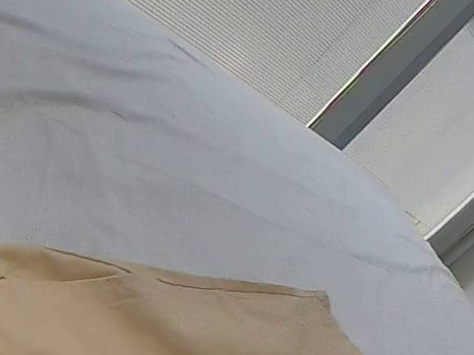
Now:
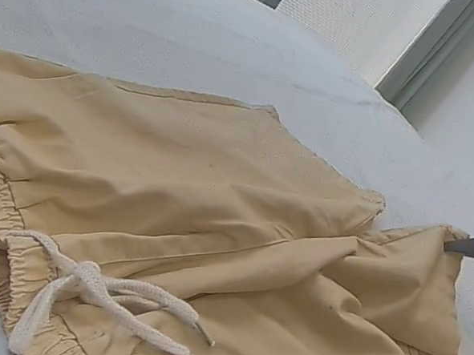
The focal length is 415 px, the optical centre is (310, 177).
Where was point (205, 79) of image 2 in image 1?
[260, 255]
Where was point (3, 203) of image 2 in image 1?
out of view
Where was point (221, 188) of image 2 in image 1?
out of view
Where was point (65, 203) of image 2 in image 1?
out of view
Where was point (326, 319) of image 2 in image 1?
out of view
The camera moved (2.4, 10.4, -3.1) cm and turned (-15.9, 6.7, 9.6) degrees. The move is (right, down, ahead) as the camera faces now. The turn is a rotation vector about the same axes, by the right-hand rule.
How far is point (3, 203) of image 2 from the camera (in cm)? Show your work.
In image 1: out of view, so can't triangulate
Depth by eye ≈ 18.6 cm
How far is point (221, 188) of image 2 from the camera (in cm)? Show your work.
In image 1: out of view, so can't triangulate
Depth by eye ≈ 31.1 cm
